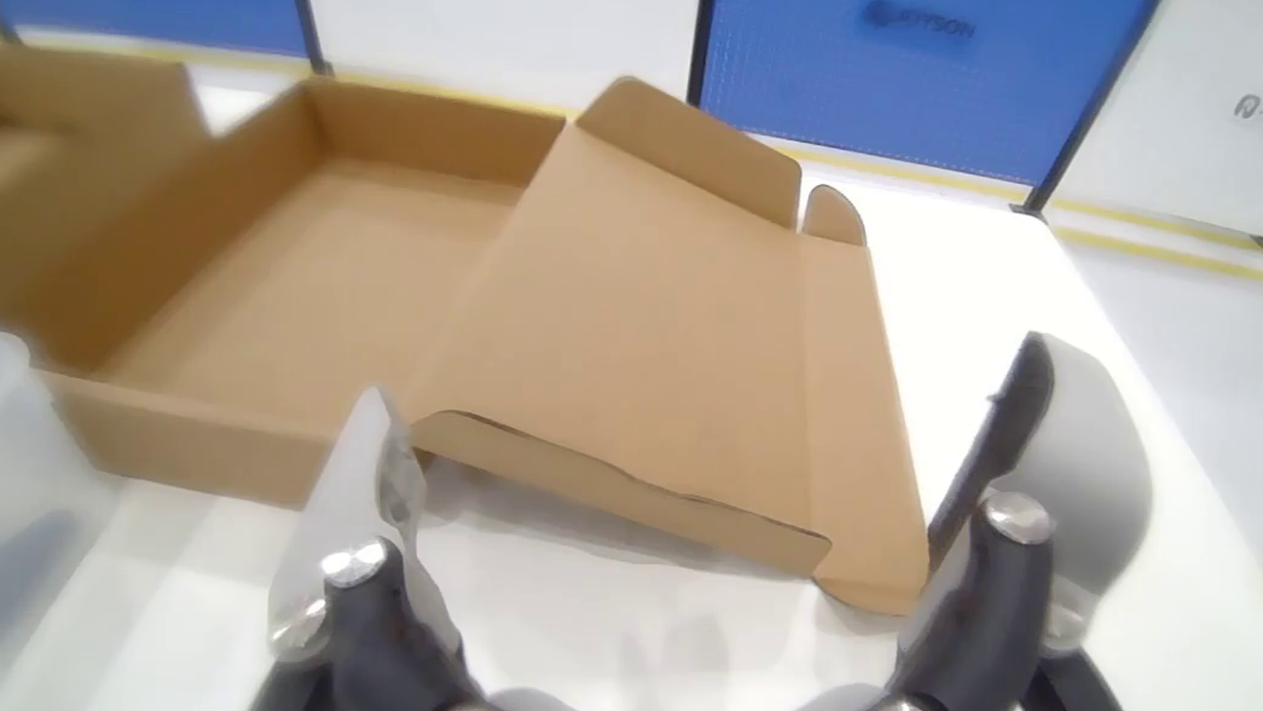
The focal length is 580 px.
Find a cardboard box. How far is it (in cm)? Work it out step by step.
Position in the image: (633, 334)
Edge pixels: (105, 229), (891, 369)
Span in pixels = √((891 − 105)² + (369 − 229)²) = 798 px
Real span ≈ 48.5 cm
Depth = focal length × real span ÷ span in pixels = 580 × 48.5 ÷ 798 = 35.3 cm
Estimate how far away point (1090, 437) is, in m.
0.084
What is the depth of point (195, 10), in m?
2.106
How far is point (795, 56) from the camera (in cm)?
211.1
